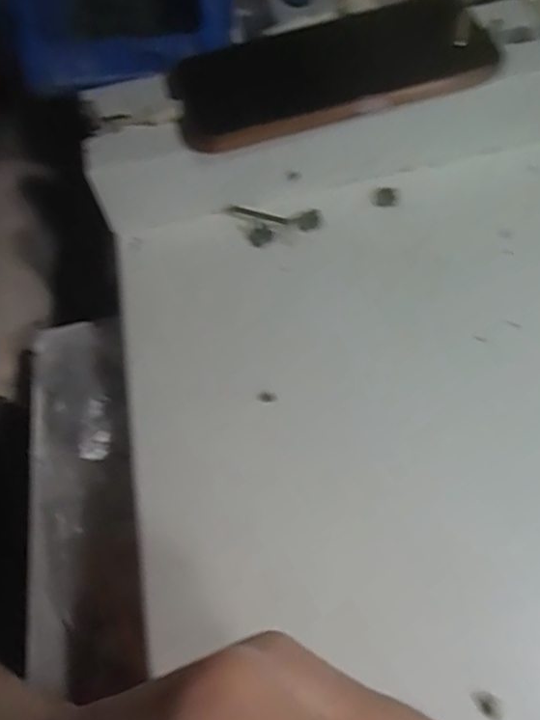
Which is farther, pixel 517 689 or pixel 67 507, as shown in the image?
pixel 517 689

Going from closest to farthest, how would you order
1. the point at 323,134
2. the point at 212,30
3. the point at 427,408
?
1. the point at 323,134
2. the point at 212,30
3. the point at 427,408

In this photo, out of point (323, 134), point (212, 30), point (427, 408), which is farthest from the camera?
point (427, 408)

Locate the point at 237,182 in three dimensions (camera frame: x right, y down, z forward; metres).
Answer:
(-0.018, -0.096, 0.317)

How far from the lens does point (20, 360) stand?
0.379m

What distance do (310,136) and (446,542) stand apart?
445 mm

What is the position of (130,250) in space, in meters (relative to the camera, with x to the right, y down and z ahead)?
(-0.077, -0.061, 0.325)

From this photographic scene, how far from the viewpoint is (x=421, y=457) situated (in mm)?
573

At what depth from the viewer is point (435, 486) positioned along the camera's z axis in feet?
1.921

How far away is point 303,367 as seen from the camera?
519 mm

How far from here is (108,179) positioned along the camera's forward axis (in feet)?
0.969

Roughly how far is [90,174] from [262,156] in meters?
0.088

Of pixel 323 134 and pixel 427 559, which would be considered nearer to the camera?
pixel 323 134

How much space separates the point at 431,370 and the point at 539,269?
12.9 cm

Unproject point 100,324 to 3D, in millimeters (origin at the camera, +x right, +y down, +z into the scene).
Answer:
(-100, -21, 347)

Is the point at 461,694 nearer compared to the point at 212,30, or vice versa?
the point at 212,30

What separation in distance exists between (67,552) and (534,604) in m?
0.497

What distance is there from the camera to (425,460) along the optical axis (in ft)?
1.882

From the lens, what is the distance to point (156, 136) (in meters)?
0.301

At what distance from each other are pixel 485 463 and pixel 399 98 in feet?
1.307

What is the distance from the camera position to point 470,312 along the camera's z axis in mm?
506

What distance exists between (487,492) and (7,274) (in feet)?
1.540

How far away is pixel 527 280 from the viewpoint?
0.482 meters
